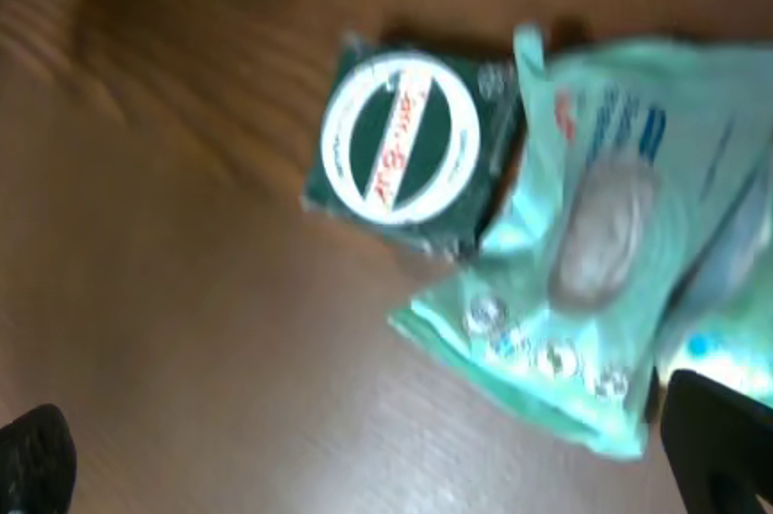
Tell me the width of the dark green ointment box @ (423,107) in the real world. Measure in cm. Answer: 6.6
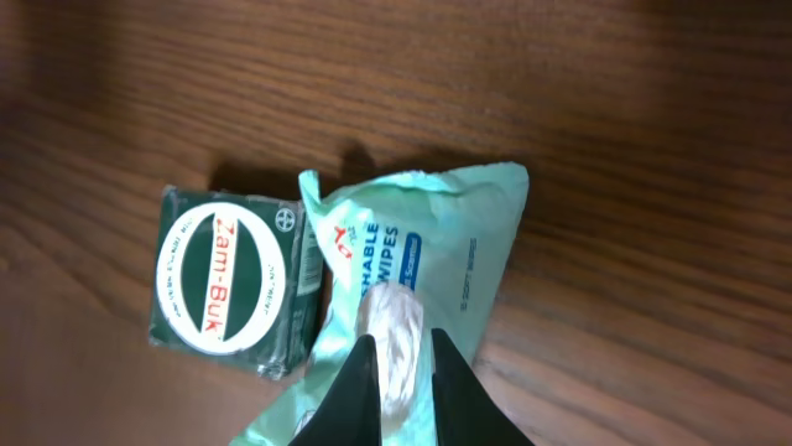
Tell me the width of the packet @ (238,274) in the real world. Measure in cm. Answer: 6.5
